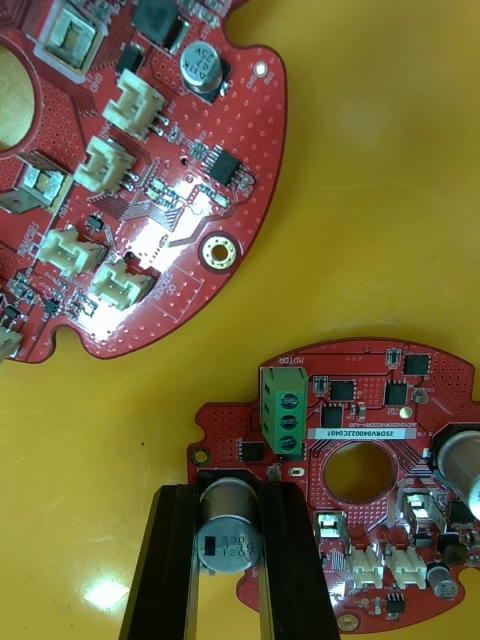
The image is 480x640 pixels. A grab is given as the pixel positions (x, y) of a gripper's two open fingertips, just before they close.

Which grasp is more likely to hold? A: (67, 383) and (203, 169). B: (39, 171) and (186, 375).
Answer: A

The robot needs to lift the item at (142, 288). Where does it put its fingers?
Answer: [[44, 355], [202, 188]]

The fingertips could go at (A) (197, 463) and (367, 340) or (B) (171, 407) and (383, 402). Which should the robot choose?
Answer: B

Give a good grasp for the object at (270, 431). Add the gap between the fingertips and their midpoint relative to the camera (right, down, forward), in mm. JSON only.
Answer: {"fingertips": [[217, 407], [340, 405]], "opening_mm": 31, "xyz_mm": [12, 24, 98]}

